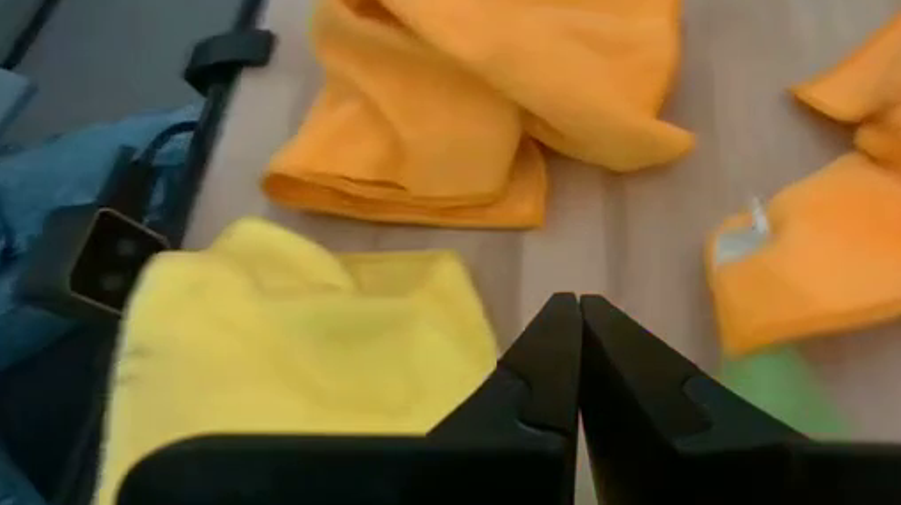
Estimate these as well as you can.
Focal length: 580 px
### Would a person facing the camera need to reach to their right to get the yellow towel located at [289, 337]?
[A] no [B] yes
B

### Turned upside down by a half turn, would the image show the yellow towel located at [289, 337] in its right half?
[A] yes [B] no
A

